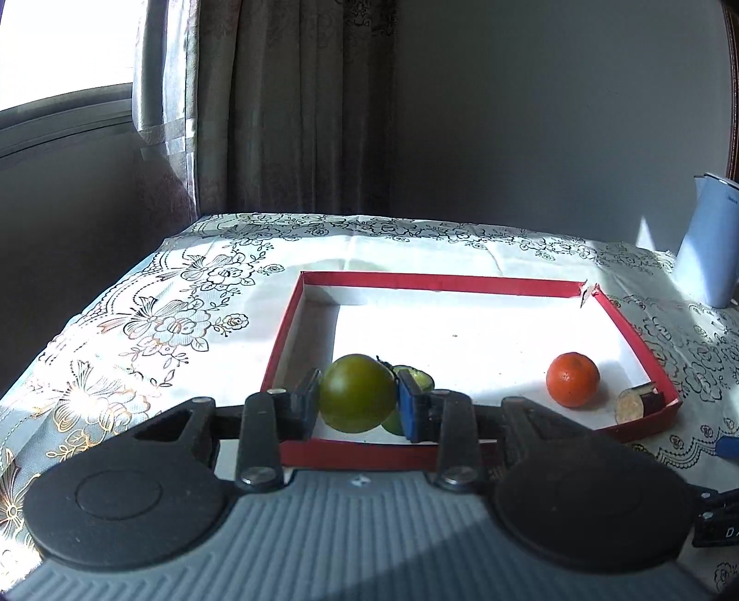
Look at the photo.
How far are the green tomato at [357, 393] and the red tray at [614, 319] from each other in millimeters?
~302 mm
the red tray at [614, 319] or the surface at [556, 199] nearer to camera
the red tray at [614, 319]
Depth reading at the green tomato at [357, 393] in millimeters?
~129 mm
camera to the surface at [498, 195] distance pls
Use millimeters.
~1132 mm
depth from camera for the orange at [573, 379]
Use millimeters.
~209 mm
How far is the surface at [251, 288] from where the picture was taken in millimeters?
~361 mm
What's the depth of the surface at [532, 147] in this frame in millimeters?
~1007 mm
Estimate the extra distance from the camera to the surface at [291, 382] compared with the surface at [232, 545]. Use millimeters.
~199 mm
